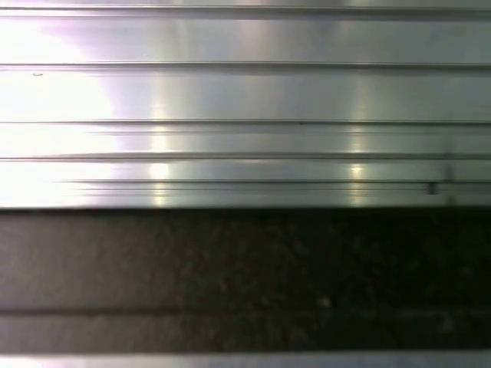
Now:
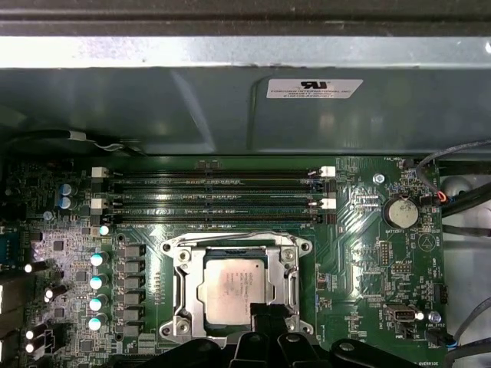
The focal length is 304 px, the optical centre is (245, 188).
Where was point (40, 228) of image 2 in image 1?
out of view
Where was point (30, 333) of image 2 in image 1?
out of view
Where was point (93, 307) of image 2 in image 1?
out of view
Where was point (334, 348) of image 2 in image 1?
on the gripper
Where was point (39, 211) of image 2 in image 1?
out of view
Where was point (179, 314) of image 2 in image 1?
out of view
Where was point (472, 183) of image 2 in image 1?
out of view
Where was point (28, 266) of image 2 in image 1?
out of view
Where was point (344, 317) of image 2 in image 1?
out of view
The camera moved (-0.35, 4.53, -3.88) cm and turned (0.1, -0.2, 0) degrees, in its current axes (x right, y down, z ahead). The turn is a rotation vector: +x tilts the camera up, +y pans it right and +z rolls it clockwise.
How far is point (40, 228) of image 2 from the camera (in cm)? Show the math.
Same point in image 1: out of view, so can't triangulate
Estimated depth ≈ 20.8 cm
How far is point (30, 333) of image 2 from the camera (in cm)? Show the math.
Same point in image 1: out of view, so can't triangulate
Estimated depth ≈ 19.1 cm
